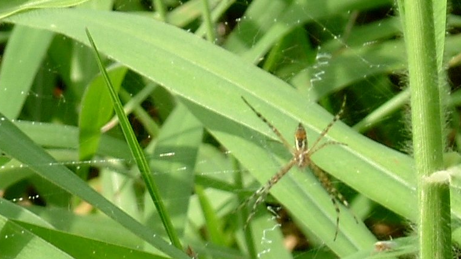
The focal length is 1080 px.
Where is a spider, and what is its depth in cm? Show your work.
Pixel: (301, 163)
Endpoints: (243, 96), (334, 239)
Size in the image = √((334 − 243)² + (239 − 96)²) = 169 px
True size ≈ 2.6 cm
Depth = focal length × true size / size in the image = 1080 × 2.6 / 169 = 16.6 cm
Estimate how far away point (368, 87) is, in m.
0.205
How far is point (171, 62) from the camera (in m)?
0.150
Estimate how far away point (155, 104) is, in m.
0.202
